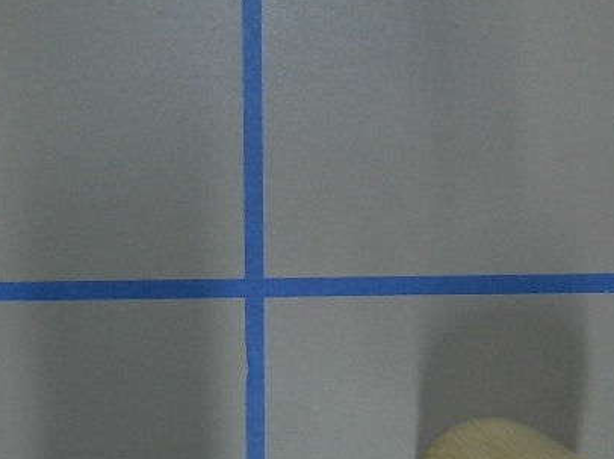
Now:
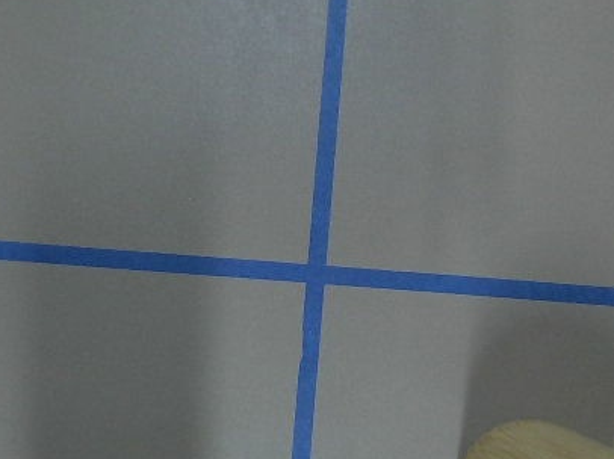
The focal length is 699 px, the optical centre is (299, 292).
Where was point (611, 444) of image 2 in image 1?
[567, 439]
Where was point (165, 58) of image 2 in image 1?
[82, 82]
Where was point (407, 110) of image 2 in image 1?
[333, 112]
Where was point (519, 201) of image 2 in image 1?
[456, 194]
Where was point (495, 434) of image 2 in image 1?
[449, 436]
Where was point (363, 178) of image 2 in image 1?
[294, 186]
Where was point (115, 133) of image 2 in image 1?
[40, 164]
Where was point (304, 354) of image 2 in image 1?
[250, 369]
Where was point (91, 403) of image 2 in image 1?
[41, 437]
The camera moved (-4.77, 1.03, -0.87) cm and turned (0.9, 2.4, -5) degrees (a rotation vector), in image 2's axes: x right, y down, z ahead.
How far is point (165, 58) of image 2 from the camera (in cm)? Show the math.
Same point in image 1: (82, 82)
Lens distortion: small
Corrected for the turn = (82, 82) rotated by (-0.9, -2.4, 5) degrees = (70, 72)
Shift in x = 70 - 165 = -95 px
Pixels from centre = 70 - 299 = -229 px
Depth = (focal length × move right - pixels from centre × move ahead) / shift = (699 × (-4.77) - (-229) × (-0.87)) / (-95) = (-3334.23 - 199.23) / (-95) = -3533.46 / (-95) = 37.2 cm
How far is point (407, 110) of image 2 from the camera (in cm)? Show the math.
Same point in image 1: (333, 112)
Lens distortion: small
Corrected for the turn = (333, 112) rotated by (-0.9, -2.4, 5) degrees = (319, 126)
Shift in x = 319 - 407 = -88 px
Pixels from centre = 319 - 299 = 20 px
Depth = (focal length × move right - pixels from centre × move ahead) / shift = (699 × (-4.77) - 20 × (-0.87)) / (-88) = (-3334.23 - (-17.4)) / (-88) = -3316.83 / (-88) = 37.7 cm
